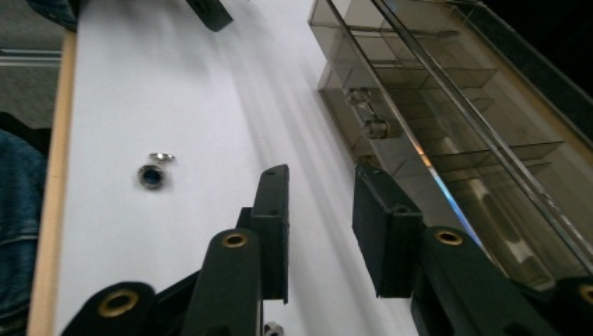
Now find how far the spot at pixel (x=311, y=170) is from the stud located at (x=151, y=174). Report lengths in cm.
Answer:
11.8 centimetres
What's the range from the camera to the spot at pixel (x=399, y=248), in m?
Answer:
0.075 metres
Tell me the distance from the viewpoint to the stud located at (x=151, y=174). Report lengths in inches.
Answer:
8.0 inches
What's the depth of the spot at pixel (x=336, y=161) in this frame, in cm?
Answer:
26.1 centimetres
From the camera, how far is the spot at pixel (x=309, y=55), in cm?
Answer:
34.2 centimetres
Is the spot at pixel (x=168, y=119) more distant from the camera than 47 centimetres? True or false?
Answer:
false
